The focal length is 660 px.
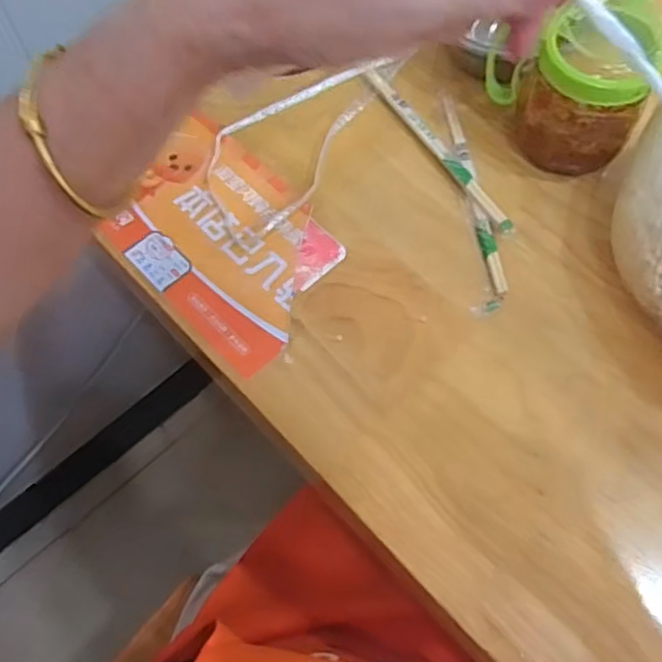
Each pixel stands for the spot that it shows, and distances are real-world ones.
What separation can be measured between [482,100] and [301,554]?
0.405 meters

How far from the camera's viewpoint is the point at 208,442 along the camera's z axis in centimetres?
111.6

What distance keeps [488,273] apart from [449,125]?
5.29 inches

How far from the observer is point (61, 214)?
0.840 ft

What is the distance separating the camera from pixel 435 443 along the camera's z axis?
42.0 cm

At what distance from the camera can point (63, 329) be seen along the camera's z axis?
802mm

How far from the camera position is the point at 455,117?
1.747ft

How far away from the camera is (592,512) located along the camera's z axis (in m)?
0.400

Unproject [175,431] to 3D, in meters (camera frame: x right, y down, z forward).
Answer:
(-0.277, 0.179, 1.152)

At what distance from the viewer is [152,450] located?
114.4cm

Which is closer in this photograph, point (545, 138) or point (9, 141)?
point (9, 141)

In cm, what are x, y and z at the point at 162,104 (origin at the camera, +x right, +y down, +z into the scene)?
(-5.9, -8.0, 23.3)

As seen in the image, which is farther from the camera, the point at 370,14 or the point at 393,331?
the point at 393,331

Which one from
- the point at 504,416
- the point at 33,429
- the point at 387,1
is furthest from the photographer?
the point at 33,429

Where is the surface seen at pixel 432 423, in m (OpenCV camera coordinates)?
(0.066, 0.060, 0.426)

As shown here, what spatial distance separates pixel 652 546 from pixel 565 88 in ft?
0.977

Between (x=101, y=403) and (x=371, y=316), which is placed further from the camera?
(x=101, y=403)

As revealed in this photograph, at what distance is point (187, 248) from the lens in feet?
1.588

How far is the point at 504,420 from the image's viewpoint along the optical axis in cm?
42.6

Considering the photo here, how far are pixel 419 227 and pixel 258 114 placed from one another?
166mm

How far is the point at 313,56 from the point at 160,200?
0.314m

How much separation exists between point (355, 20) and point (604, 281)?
32.4 centimetres

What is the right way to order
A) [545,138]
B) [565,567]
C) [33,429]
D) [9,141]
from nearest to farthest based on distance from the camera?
[9,141] < [565,567] < [545,138] < [33,429]
